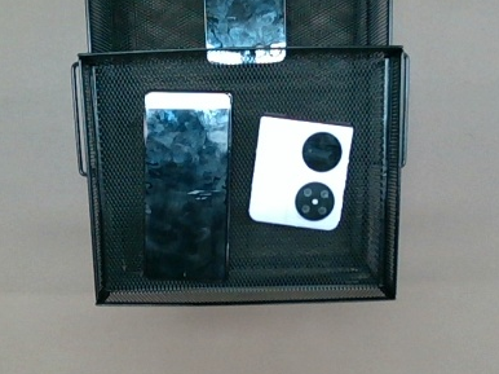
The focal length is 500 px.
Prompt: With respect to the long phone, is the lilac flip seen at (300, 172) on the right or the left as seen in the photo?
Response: Right

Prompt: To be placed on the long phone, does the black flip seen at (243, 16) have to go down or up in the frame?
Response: Down

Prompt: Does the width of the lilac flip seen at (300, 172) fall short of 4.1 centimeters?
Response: No

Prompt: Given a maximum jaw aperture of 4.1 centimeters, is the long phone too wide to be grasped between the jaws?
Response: Yes

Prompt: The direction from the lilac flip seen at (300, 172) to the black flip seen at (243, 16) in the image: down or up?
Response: Up

